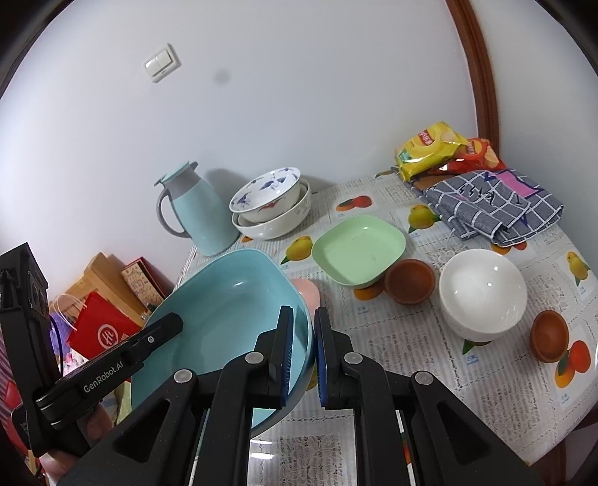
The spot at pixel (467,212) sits 29 centimetres from the camera.
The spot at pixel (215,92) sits 43 centimetres from the camera.
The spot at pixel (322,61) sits 40 centimetres from the camera.
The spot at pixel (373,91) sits 45 centimetres from the camera.
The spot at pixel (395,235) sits 37 centimetres from the camera.
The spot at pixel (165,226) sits 47 centimetres from the camera.
